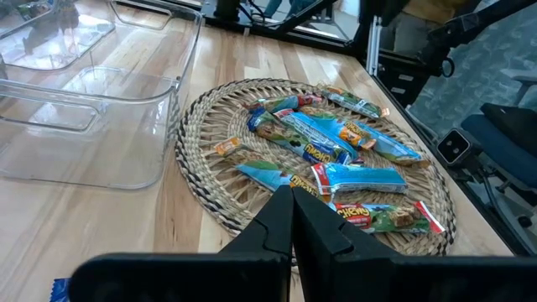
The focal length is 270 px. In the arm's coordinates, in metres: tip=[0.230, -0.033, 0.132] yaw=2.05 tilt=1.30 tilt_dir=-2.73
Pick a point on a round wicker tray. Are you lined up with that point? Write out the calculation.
Round wicker tray: pixel (232, 196)
Where the gripper would land if it went straight down: below the picture
Error right in the picture ≈ -0.023 m
Error up in the picture ≈ 0.103 m
Picture right, in the arm's axes = (cos(yaw), sin(yaw)) = (cos(2.05), sin(2.05)) = (-0.461, 0.887)
Picture up, in the arm's axes = (-sin(yaw), cos(yaw)) = (-0.887, -0.461)
Move = error right × picture right + error up × picture up = -0.023 × (-0.461, 0.887) + 0.103 × (-0.887, -0.461) = (-0.081, -0.068) m
Goal = tip + move = (0.230, -0.033) + (-0.081, -0.068) = (0.149, -0.101) m
Distance to move = √((-0.081)² + (-0.068)²) = 0.106 m
Lined up (within 0.02 m)? 0.106 ≥ 0.02, so no
